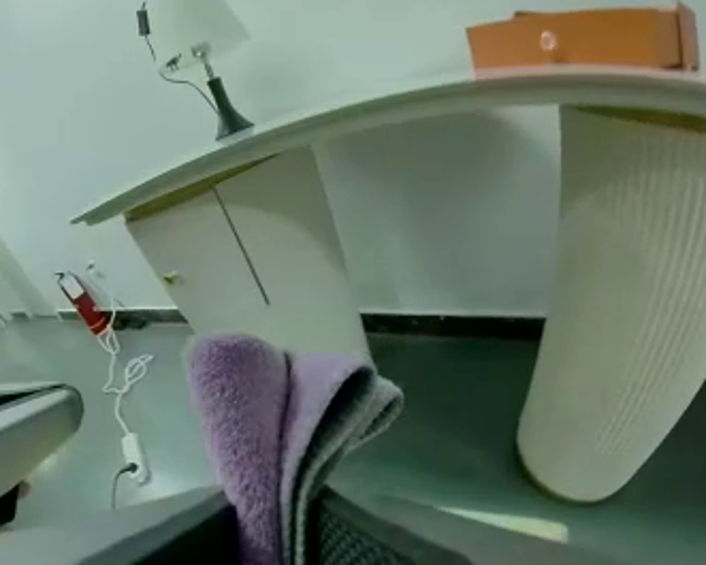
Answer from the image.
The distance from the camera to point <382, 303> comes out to 108.9 cm.
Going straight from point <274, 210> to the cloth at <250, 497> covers 46.8 cm.
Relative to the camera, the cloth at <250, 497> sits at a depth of 7.8 cm.
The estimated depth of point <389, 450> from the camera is 78.0 cm.
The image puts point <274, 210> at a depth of 49.9 cm.
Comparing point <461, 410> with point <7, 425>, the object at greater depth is point <461, 410>.
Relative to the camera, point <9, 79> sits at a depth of 86.2 cm.
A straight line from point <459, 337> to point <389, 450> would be 45.1 cm long.
